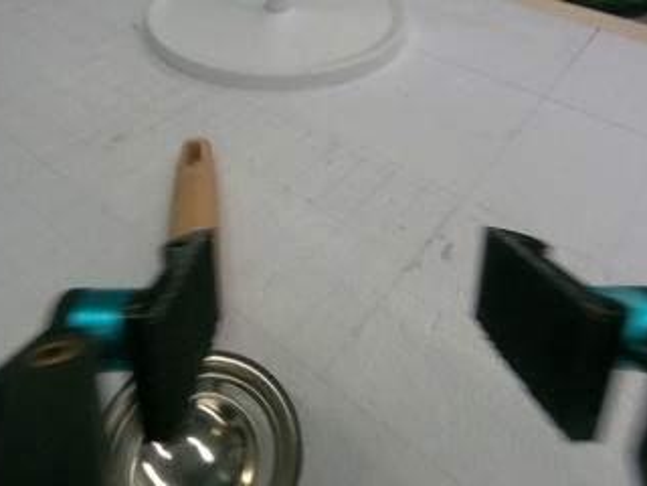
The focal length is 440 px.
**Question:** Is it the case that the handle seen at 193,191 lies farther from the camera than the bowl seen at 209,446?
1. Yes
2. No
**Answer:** 1

